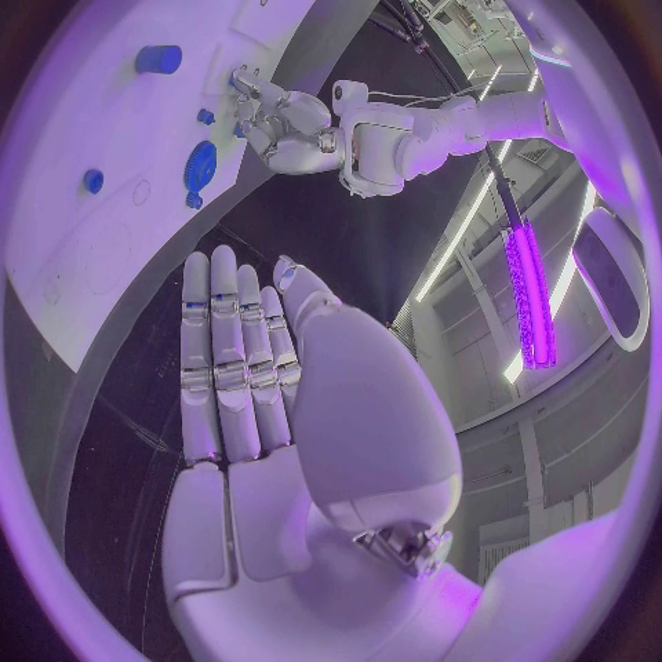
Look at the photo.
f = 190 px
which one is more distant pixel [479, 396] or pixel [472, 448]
pixel [479, 396]

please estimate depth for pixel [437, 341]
2.29 metres

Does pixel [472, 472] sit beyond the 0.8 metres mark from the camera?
yes

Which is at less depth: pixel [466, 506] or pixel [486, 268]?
pixel [466, 506]

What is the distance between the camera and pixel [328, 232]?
1.10 metres

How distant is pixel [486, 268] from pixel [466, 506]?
2.54 metres

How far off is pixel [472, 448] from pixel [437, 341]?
1.25 metres

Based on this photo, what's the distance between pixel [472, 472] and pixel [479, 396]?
1.01 metres

